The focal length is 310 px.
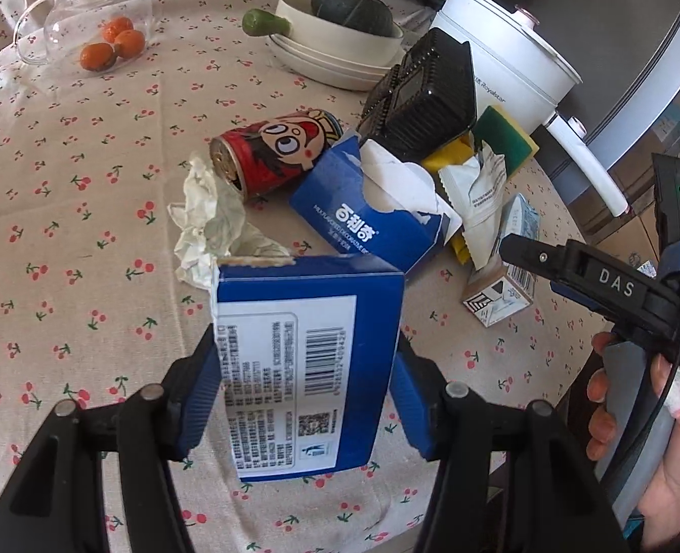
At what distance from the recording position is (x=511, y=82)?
0.283m

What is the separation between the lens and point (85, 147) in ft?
0.553

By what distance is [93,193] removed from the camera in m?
0.161

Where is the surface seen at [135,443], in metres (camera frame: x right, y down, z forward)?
(-0.045, 0.040, 0.052)

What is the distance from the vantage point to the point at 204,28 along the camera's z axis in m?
0.278

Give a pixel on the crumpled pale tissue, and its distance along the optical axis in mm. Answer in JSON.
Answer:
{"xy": [215, 228], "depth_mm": 123}

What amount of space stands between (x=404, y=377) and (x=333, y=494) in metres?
0.111

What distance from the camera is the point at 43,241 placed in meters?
0.134

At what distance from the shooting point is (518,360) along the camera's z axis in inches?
8.76

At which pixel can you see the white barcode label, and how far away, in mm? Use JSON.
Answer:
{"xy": [304, 364], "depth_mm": 89}

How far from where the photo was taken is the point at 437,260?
23.5 cm

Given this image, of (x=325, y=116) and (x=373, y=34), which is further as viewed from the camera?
(x=373, y=34)

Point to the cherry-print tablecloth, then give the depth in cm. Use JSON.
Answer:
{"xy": [38, 218], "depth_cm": 13.6}

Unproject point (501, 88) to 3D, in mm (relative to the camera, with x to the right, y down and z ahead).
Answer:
(209, -222, 296)

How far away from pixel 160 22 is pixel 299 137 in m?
0.335

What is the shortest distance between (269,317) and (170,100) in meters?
0.253

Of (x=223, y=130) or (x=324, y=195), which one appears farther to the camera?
(x=223, y=130)

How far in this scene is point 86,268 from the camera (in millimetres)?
143

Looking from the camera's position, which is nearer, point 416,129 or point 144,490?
point 144,490

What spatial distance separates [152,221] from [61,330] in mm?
93
